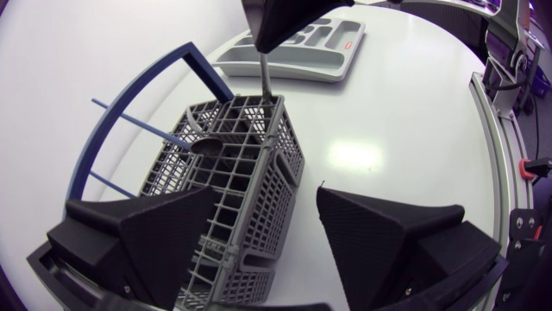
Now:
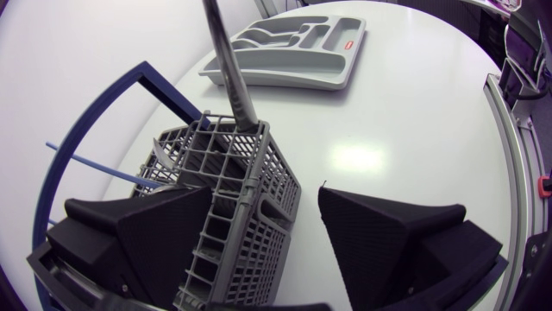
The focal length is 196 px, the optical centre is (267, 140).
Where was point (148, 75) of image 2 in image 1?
[194, 53]
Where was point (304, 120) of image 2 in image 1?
[306, 106]
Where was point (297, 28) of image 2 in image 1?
[303, 29]
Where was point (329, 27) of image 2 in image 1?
[331, 28]
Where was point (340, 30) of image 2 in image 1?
[341, 32]
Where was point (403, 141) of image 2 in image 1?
[390, 124]
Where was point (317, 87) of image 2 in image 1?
[319, 79]
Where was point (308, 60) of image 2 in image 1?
[311, 56]
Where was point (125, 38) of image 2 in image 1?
[141, 28]
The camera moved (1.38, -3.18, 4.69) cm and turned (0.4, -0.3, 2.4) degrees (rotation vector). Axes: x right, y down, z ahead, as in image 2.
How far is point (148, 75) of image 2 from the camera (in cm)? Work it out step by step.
Same point in image 1: (194, 53)
Lens distortion: too large to triangulate
Depth ≈ 12.1 cm
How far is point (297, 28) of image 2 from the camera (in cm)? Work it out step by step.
Same point in image 1: (303, 29)
Lens distortion: too large to triangulate
Depth ≈ 50.3 cm
